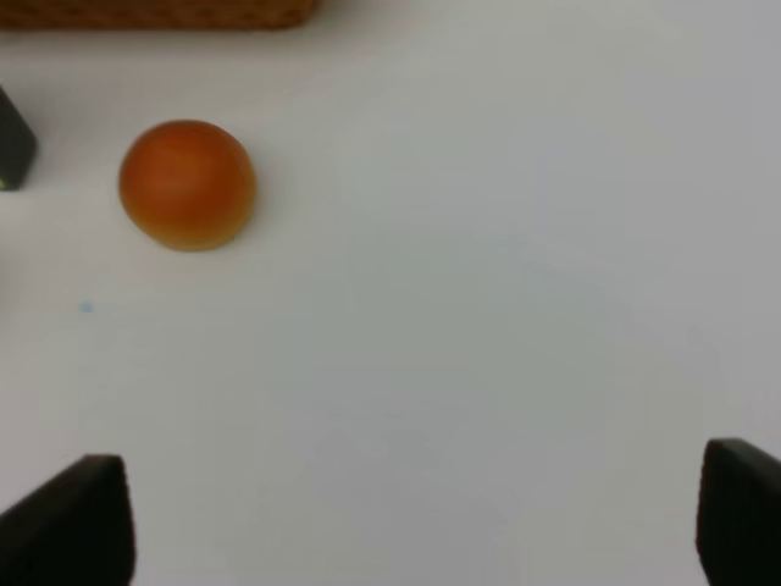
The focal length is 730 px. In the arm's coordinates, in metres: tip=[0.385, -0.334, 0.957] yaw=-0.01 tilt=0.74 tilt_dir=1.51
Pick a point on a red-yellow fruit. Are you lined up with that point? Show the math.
Red-yellow fruit: at (187, 182)
Going straight down, the gripper lands at: (378, 537)
Error right in the image ~ -0.090 m
Error up in the image ~ 0.158 m
Image right, in the arm's axes = (cos(yaw), sin(yaw)) = (cos(-0.01), sin(-0.01)) = (1.000, -0.010)
Image up, in the arm's axes = (-sin(yaw), cos(yaw)) = (0.010, 1.000)
Move = error right * image right + error up * image up = -0.090 * (1.000, -0.010) + 0.158 * (0.010, 1.000) = (-0.088, 0.159) m
Target = tip + move = (0.385, -0.334) + (-0.088, 0.159) = (0.297, -0.175) m
Length of the move = sqrt((-0.088)**2 + 0.159**2) = 0.182 m
Lined up (within 0.02 m)? 0.182 >= 0.02, so no
